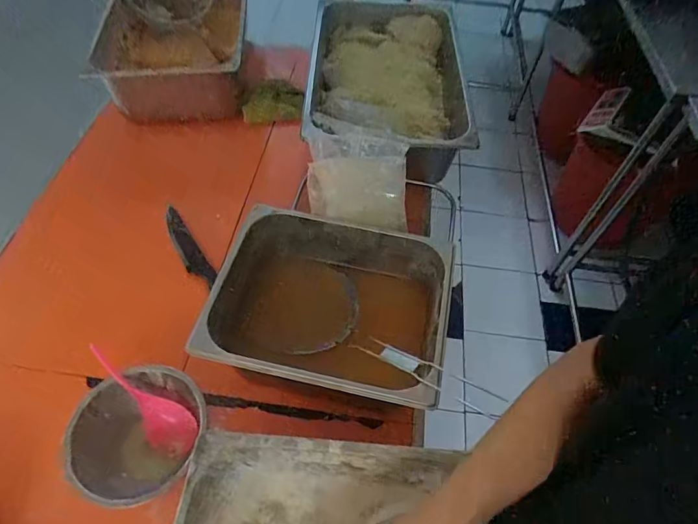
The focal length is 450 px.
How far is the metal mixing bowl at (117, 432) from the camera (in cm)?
59.2
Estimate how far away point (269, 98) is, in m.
0.953
